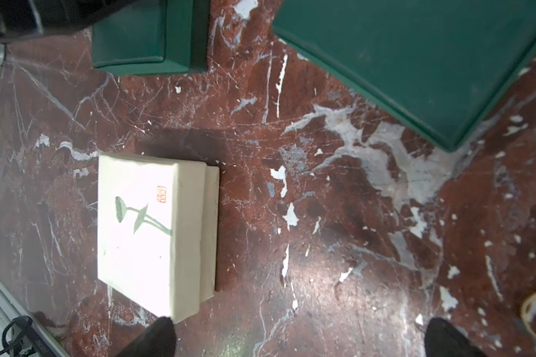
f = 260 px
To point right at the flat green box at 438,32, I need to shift 2 inches right and 4 inches up.
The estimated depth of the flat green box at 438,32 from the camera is 3 inches.
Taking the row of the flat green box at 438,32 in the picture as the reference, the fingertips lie below it.
